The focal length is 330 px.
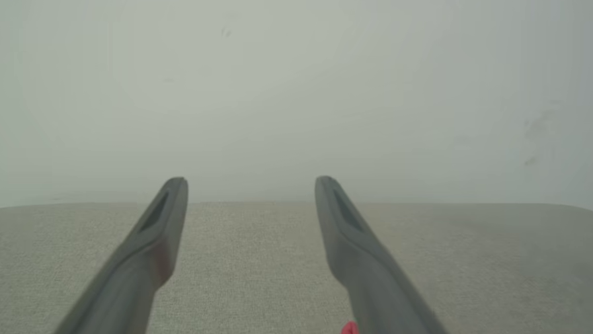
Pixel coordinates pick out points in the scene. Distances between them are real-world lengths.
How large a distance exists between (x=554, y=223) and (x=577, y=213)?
0.301 ft

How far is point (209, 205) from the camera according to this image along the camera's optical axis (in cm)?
48.4

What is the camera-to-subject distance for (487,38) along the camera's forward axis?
689mm

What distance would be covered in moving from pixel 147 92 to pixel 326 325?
0.515 meters

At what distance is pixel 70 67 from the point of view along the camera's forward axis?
0.547m

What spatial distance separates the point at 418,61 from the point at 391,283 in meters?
0.690

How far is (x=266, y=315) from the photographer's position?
0.966ft

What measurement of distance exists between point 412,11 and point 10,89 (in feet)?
2.530

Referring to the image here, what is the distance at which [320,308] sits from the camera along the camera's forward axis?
31.0cm

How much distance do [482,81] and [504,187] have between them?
28.7cm

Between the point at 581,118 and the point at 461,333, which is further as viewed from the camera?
the point at 581,118

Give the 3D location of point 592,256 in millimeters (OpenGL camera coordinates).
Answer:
(392, -120, -456)

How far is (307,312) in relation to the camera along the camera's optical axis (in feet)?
1.001

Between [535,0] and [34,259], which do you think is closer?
[34,259]

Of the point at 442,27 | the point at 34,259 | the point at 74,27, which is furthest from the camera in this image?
the point at 442,27

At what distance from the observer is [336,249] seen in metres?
0.086

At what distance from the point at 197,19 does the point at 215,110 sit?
0.167 meters

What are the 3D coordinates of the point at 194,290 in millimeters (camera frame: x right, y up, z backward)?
(-100, -121, -312)

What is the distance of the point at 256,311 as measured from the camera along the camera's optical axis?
29.9 cm

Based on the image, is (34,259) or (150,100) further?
(150,100)

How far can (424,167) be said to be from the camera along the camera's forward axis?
0.775m

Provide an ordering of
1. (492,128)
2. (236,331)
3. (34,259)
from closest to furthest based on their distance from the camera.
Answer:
(236,331) → (34,259) → (492,128)

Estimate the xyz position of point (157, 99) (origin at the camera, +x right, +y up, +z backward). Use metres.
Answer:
(-0.266, 0.131, -0.601)
